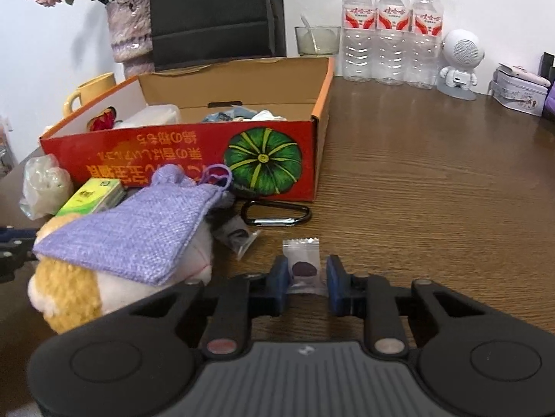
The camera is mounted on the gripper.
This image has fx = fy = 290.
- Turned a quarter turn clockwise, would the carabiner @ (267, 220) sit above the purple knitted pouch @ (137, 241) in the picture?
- no
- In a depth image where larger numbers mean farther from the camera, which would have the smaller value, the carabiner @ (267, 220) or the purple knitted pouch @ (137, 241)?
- the purple knitted pouch
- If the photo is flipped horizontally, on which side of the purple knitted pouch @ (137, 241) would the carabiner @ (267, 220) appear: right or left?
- left
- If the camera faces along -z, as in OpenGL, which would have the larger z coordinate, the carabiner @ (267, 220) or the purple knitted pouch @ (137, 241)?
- the purple knitted pouch
